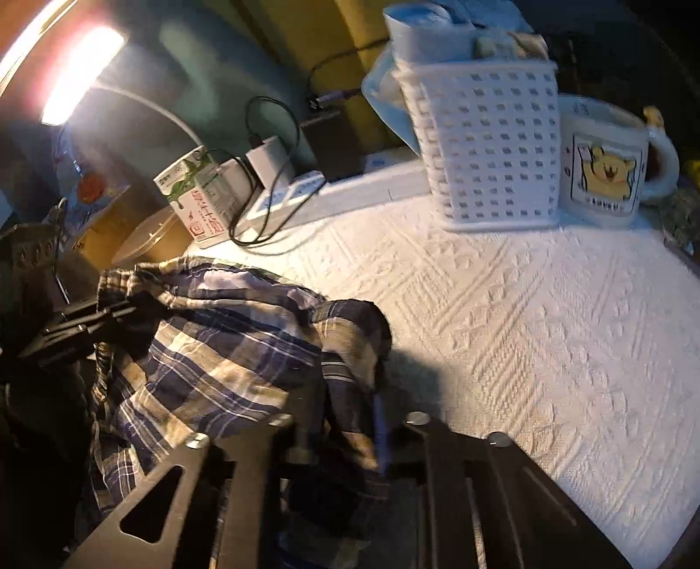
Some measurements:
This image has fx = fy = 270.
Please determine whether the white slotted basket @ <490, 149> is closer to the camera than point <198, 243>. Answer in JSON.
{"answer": true}
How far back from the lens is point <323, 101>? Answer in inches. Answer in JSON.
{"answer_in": 7.2}
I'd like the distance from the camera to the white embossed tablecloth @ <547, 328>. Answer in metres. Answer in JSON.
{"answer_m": 0.109}
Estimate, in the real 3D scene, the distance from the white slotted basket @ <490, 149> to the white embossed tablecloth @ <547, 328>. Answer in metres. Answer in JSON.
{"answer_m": 0.103}
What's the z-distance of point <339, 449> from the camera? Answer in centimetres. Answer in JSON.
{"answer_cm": 8.6}
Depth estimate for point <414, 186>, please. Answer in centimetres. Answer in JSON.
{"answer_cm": 21.6}
